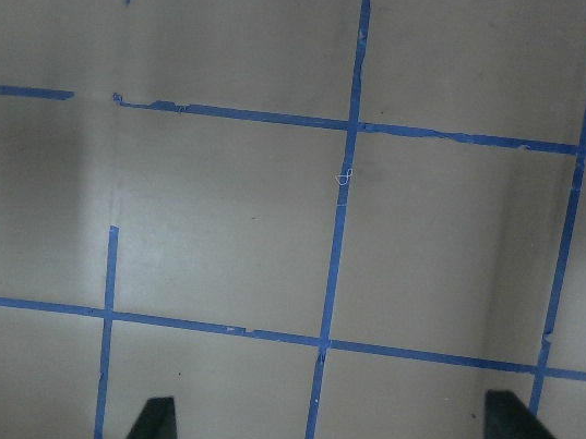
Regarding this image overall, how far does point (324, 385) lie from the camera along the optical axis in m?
0.567

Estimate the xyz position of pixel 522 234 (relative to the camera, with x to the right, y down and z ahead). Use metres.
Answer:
(0.241, 0.016, 0.535)

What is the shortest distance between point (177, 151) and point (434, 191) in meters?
0.277

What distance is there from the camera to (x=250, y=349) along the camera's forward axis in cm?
56.7

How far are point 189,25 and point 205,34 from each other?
0.063ft

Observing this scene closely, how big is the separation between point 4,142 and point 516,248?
56.4cm

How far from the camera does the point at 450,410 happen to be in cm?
56.3

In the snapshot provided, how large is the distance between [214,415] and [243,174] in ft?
0.910

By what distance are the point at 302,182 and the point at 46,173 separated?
0.281 m

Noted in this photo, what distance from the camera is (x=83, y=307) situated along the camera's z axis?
0.571 metres

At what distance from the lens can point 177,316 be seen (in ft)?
1.860

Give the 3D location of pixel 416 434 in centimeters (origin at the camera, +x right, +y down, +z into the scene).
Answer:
(13.8, 24.1, 56.8)

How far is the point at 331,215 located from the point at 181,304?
194mm

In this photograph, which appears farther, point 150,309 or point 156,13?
point 150,309

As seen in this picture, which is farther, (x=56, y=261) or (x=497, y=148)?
(x=56, y=261)

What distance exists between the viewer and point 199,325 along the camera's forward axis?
1.859ft

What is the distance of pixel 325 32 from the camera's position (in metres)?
0.522

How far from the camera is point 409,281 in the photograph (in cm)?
54.8

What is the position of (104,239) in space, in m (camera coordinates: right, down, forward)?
(-0.209, 0.022, 0.560)

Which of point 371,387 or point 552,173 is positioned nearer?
point 552,173

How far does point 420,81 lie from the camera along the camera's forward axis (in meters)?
0.522
